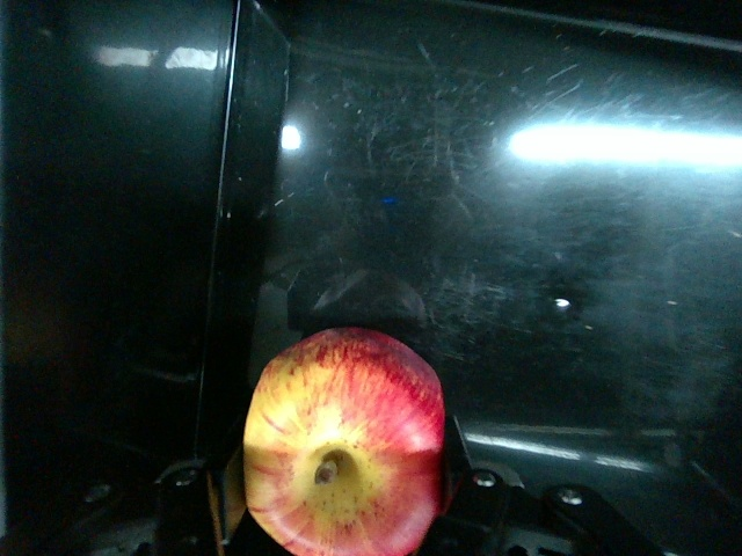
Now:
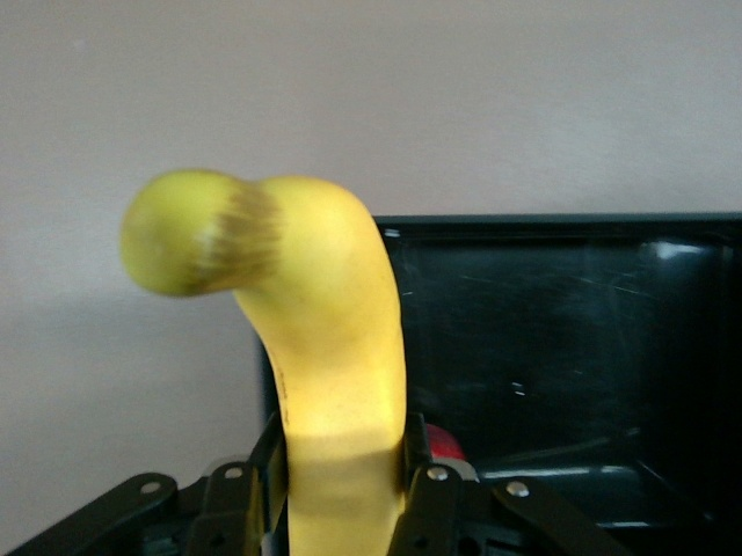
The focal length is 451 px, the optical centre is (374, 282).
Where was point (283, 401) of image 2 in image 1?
moved
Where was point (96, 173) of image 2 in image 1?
out of view
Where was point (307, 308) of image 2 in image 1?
out of view
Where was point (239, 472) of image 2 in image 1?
on the gripper
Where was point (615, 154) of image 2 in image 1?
out of view
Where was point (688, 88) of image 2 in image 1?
out of view
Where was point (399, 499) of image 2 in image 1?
moved
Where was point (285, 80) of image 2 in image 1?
out of view
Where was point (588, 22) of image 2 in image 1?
out of view
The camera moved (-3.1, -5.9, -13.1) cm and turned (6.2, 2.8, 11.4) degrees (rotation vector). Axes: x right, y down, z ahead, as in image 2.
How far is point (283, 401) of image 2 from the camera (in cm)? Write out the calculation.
In image 1: it moved, so can't triangulate
Estimated depth ≈ 12.4 cm
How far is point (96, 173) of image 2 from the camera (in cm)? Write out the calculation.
In image 1: out of view, so can't triangulate
Estimated depth ≈ 30.5 cm
